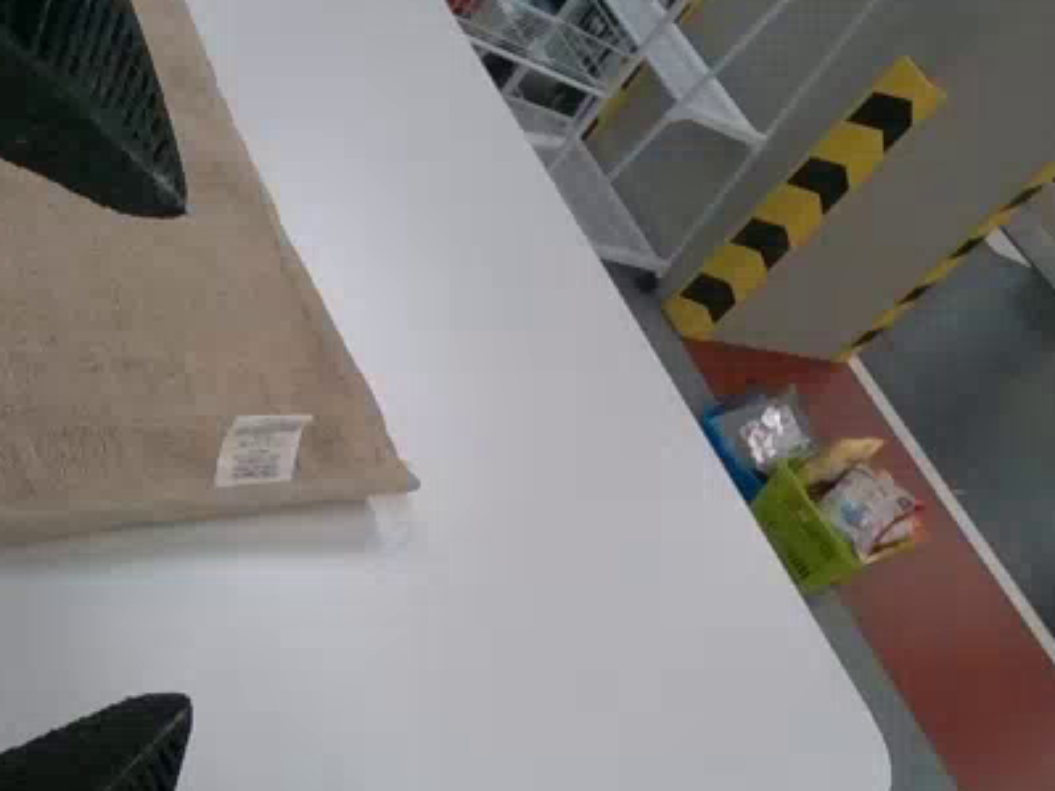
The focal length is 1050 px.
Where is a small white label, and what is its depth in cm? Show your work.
Location: (263, 445)
Opposite edges: (220, 451), (297, 451)
Size in the image = 297 − 220 = 77 px
Actual size ≈ 2.6 cm
Distance = focal length × actual size ÷ size in the image = 1050 × 2.6 ÷ 77 = 35.5 cm
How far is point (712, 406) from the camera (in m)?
2.443
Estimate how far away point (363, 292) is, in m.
0.445
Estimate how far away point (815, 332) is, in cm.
286.7
